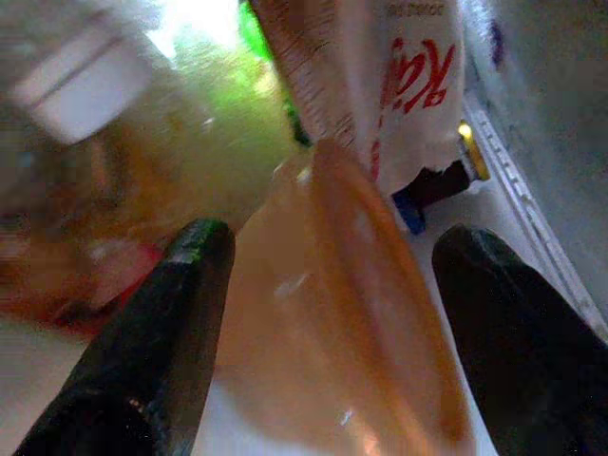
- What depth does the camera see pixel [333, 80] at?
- 25.3 cm.
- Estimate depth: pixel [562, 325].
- 6.2 cm.
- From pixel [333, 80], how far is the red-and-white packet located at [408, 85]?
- 6.0 cm.
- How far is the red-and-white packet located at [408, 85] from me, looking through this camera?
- 27.6 cm.
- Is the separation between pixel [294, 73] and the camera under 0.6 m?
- Yes.
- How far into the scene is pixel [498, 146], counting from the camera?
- 47.1 cm.
